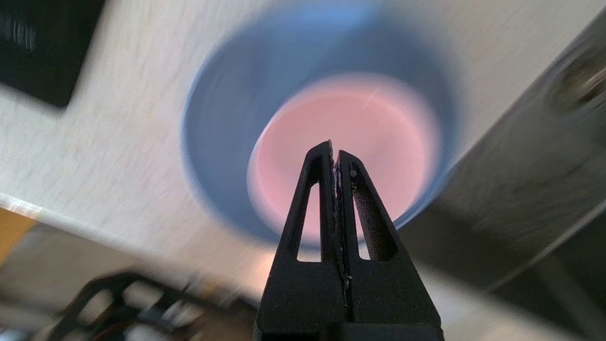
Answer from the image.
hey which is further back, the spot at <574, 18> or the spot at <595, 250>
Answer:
the spot at <595, 250>
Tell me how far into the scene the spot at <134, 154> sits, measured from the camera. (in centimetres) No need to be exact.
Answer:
27 cm
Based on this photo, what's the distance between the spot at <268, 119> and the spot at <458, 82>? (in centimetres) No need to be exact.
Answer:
14 cm
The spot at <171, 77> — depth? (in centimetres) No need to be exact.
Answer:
24 cm
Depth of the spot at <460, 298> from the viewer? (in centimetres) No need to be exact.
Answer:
41 cm
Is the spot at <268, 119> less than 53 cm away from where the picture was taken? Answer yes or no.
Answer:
yes
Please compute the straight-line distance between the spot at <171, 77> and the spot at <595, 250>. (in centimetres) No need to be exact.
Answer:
73 cm
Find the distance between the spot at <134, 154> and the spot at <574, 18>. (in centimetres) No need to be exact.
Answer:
33 cm
